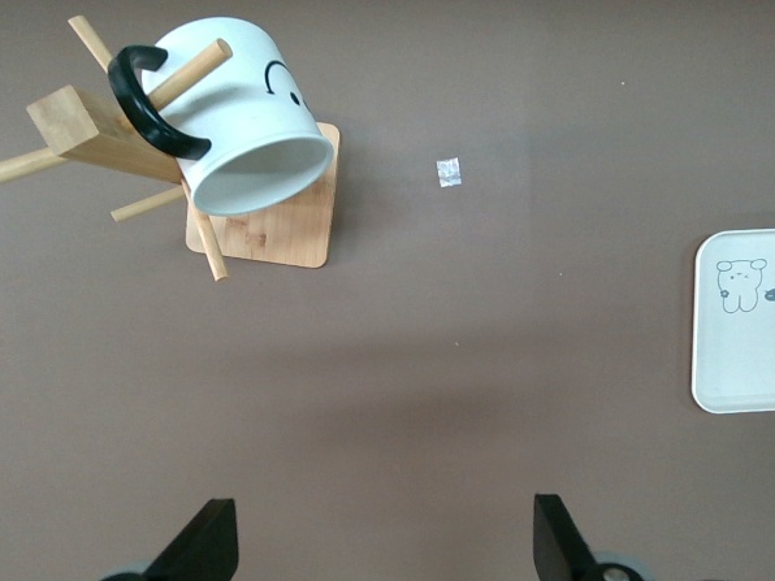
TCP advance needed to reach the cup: 0.130 m.
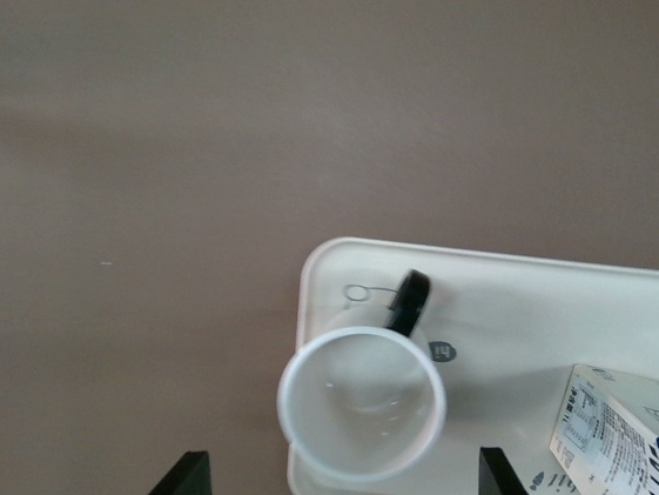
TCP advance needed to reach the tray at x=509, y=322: 0.172 m.
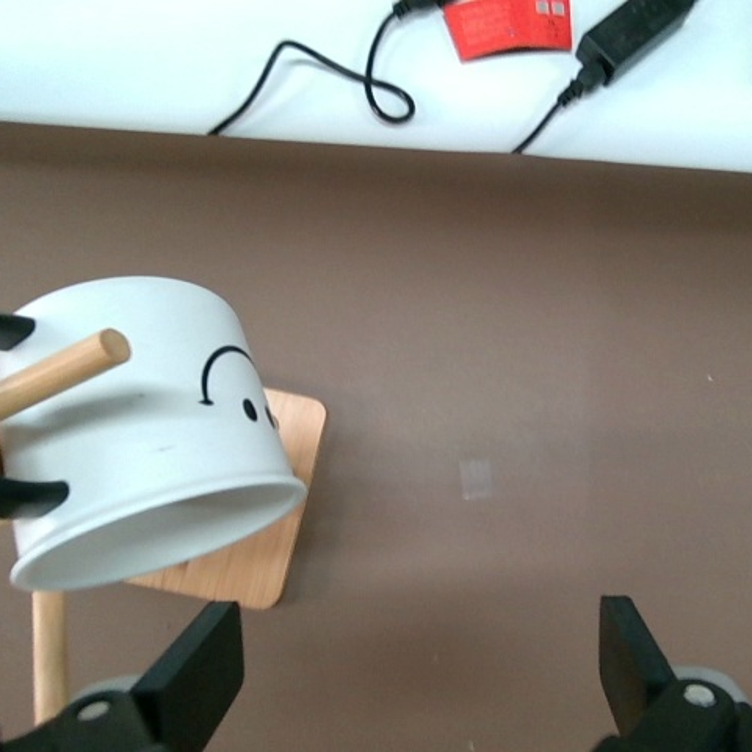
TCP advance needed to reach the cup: 0.026 m.
